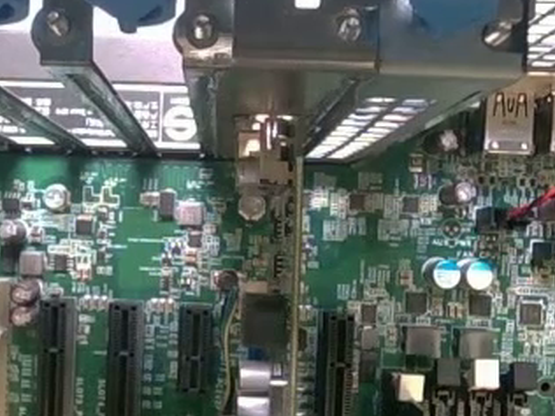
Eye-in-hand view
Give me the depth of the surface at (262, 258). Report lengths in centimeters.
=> 20.7 centimeters
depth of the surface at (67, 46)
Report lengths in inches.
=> 3.8 inches
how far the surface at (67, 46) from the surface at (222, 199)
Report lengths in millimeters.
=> 113 millimeters
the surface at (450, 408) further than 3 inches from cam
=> Yep
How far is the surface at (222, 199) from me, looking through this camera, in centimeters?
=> 20.7 centimeters
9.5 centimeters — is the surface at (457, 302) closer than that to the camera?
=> Nope
